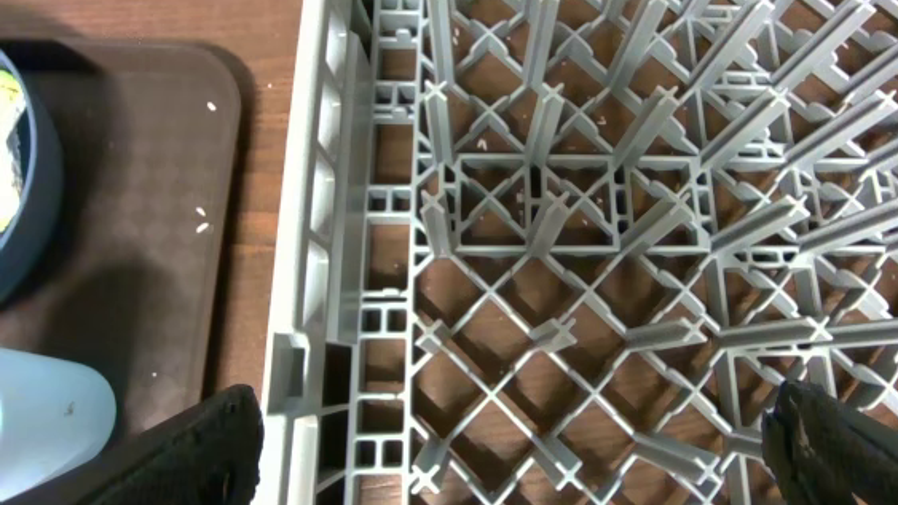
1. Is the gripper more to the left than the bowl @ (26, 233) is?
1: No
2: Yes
1
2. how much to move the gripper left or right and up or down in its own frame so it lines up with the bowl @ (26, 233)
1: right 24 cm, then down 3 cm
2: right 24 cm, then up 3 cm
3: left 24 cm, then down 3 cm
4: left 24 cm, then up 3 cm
3
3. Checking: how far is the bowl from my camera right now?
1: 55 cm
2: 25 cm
2
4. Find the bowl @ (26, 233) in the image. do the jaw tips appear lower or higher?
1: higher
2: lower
2
